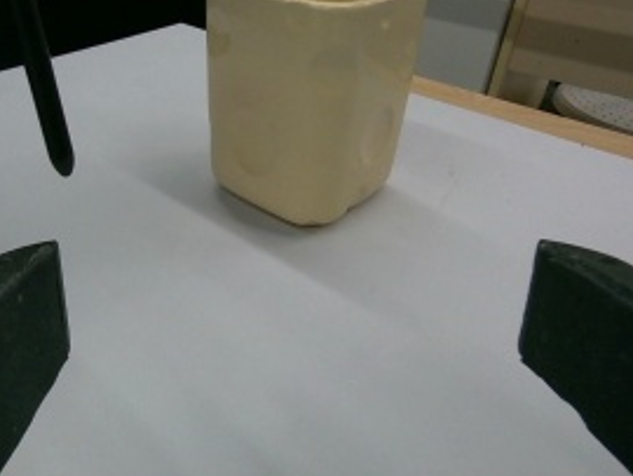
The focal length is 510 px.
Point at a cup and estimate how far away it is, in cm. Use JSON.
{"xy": [315, 22], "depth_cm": 19.4}
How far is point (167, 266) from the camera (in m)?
0.237
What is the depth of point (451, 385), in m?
0.185
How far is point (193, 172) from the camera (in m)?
0.305
